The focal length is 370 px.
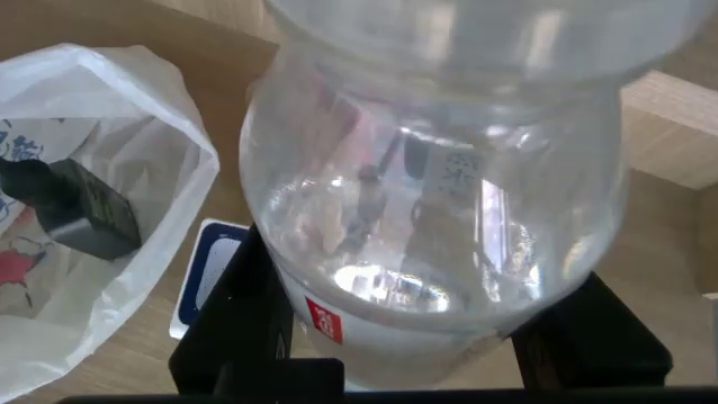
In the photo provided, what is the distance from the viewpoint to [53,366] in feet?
0.928

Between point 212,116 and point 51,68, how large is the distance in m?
0.157

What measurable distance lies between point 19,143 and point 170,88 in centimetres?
15.2

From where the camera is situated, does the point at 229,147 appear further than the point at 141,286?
Yes

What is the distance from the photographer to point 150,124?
0.438 meters

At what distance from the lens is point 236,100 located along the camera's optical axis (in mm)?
467

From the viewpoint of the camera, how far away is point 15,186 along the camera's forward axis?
0.904 feet

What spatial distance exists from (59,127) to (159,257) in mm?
207

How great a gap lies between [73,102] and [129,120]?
0.056 metres

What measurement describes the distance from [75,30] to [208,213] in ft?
1.044

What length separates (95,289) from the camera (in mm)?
371

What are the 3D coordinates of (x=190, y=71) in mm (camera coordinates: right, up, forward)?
(-219, 170, 477)

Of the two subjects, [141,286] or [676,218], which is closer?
[141,286]

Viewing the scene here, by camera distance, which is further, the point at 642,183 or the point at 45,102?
the point at 642,183

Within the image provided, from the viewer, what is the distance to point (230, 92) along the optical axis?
0.471 meters

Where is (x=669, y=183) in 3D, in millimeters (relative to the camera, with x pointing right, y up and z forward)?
(420, 24, 496)

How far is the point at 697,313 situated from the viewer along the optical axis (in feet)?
1.467

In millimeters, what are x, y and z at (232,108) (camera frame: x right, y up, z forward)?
(-159, 118, 463)

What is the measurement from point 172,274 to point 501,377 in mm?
360

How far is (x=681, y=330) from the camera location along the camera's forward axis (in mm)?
437

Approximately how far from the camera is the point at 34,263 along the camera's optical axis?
0.369m
